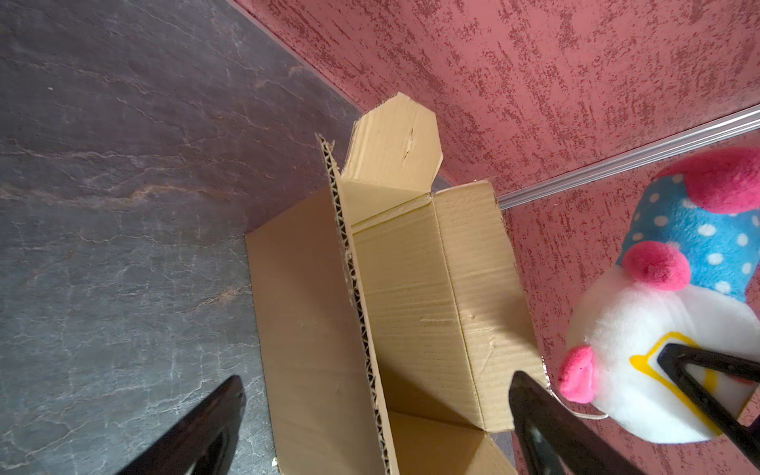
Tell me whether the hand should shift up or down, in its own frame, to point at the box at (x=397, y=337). down
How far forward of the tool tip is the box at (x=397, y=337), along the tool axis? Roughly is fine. approximately 7 inches
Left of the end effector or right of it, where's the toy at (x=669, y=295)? right
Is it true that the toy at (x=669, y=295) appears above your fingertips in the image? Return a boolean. true
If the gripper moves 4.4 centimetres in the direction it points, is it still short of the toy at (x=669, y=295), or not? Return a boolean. true
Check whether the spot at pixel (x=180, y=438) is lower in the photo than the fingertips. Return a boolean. true
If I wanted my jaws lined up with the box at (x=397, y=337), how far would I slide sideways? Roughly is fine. right 1 inch
